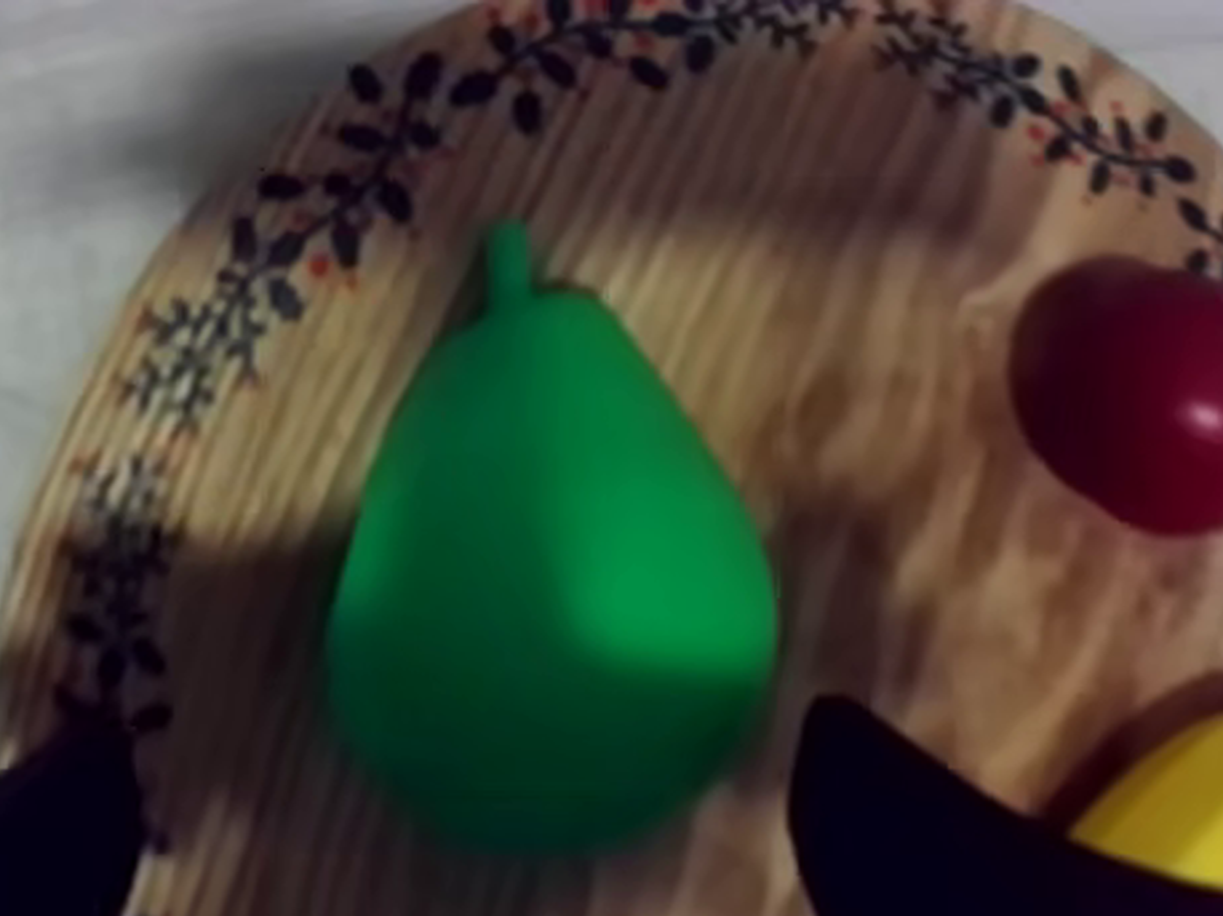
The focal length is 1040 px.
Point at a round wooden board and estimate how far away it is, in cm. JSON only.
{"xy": [783, 265], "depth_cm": 16.9}
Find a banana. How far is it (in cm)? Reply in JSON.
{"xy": [1213, 794], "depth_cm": 15.3}
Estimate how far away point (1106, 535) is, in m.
0.177
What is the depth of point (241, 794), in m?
0.166
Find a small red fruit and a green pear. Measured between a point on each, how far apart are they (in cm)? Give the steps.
Small red fruit: pixel (1154, 396), depth ≈ 14.1 cm
Green pear: pixel (548, 588), depth ≈ 11.8 cm
Offset in the image plane ≈ 10.1 cm
Depth offset = 14.1 - 11.8 = 2.3 cm
Total distance = √(offset in the image plane² + depth offset²) = √(10.1² + 2.3²) = 10.4 cm
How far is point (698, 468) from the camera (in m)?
0.129
